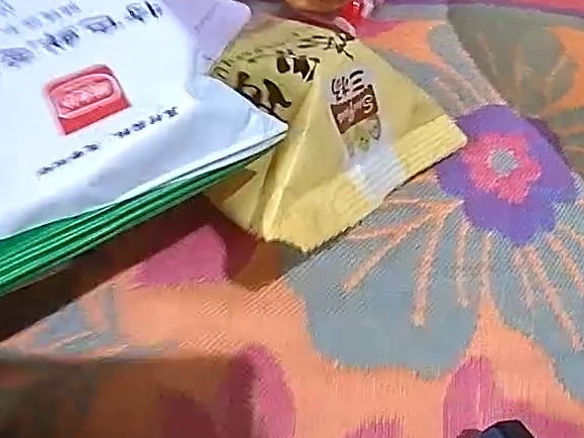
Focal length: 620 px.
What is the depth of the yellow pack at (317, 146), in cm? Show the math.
True size: about 4.9 cm
Edge pixels: (225, 53), (377, 206)
Apparent size = sqrt((377 - 225)^2 + (206 - 53)^2) = 216 px
Depth = focal length * true size / apparent size = 620 * 4.9 / 216 = 14.1 cm
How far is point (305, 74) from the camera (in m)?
0.128
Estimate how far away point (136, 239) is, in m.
0.150
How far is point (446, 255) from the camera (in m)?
0.140
